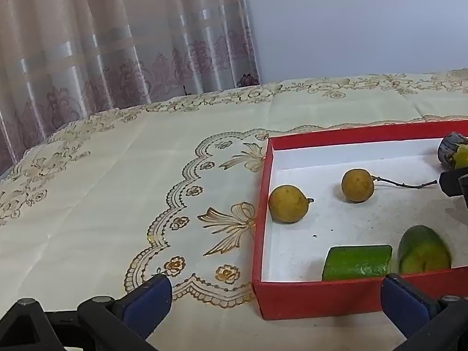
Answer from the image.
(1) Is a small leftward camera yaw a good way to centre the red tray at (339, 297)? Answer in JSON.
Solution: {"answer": "no"}
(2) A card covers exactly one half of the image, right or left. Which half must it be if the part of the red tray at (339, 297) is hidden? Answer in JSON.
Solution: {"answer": "right"}
